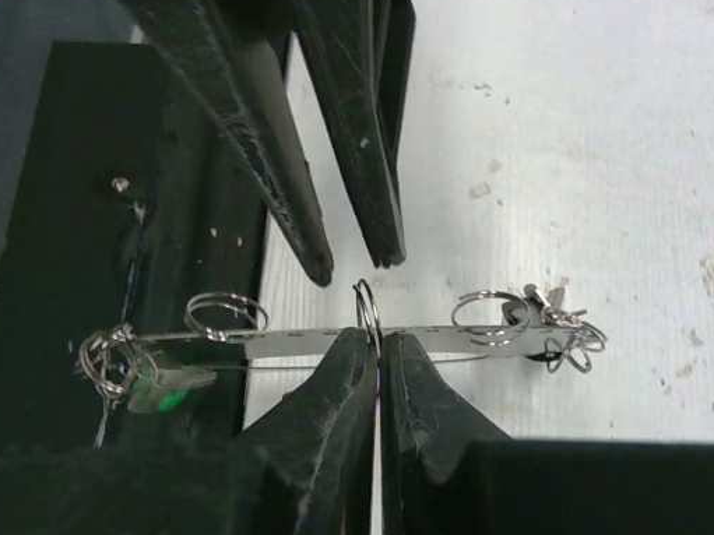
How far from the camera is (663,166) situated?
31.2cm

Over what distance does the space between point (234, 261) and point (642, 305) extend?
0.206 metres

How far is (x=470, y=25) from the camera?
344 millimetres

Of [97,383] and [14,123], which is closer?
[97,383]

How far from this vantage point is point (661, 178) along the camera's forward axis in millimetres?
310

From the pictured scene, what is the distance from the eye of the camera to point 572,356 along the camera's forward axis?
0.941 ft

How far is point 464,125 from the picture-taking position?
327 mm

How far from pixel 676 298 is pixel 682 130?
9.4 cm

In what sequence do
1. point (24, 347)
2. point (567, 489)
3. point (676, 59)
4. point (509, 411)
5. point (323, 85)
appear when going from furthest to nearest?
1. point (676, 59)
2. point (24, 347)
3. point (509, 411)
4. point (323, 85)
5. point (567, 489)

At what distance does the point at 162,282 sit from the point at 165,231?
2.8 cm

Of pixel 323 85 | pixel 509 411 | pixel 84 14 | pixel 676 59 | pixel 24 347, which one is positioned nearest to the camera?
pixel 323 85

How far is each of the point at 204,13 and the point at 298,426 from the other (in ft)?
0.274

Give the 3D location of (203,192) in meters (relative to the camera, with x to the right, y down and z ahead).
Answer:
(-0.081, -0.040, 0.326)

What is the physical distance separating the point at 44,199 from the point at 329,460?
0.309 meters

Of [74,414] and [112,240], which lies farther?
[112,240]

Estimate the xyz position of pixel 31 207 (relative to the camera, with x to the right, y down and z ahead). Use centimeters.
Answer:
(-17.2, -3.2, 32.9)

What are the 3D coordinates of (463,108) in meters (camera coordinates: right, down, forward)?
(0.058, -0.087, 0.330)

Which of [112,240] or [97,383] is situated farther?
[112,240]

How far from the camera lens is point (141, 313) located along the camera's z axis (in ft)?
1.013

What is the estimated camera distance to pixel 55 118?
0.343 metres

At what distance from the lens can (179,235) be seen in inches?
12.57

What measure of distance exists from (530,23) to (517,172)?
0.309 ft

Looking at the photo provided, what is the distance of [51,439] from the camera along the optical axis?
0.294 meters
